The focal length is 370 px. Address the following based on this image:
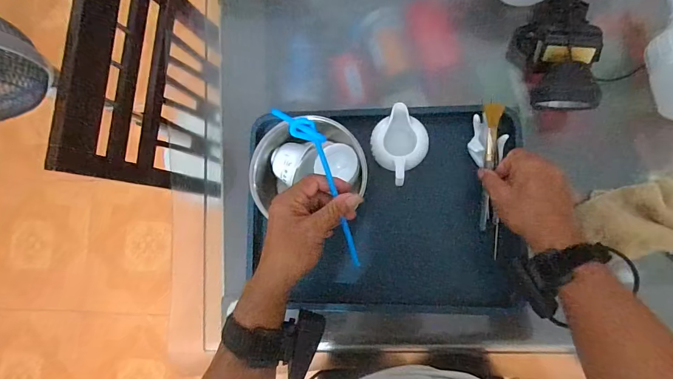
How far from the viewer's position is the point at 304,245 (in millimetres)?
383

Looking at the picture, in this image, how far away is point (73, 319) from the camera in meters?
1.441

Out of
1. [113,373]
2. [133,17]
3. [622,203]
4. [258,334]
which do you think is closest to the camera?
[258,334]

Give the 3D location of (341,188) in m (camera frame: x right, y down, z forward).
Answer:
(0.006, -0.001, 0.434)

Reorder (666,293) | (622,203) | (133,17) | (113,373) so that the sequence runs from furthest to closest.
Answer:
1. (113,373)
2. (666,293)
3. (133,17)
4. (622,203)

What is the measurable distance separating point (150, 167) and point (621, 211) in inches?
27.29

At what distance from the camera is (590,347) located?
353 millimetres

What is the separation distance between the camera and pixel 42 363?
4.796 feet

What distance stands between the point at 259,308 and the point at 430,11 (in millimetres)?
577

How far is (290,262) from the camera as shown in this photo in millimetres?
375

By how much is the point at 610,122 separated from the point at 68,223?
5.971 feet

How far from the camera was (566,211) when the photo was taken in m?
0.401

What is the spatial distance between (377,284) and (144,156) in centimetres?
42.3

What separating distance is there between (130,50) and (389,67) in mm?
431

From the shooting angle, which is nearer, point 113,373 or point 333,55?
point 333,55

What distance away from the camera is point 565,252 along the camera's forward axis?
373 millimetres

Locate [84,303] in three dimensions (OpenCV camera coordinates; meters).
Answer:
(-0.979, 0.442, 1.454)

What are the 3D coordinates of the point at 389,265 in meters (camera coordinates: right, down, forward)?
(0.084, 0.119, 0.592)

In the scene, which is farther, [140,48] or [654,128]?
[654,128]

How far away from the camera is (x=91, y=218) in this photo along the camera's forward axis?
151.5 cm

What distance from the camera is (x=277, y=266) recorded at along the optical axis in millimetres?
372

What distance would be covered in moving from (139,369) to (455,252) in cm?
136.9

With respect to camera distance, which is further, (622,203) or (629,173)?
(629,173)
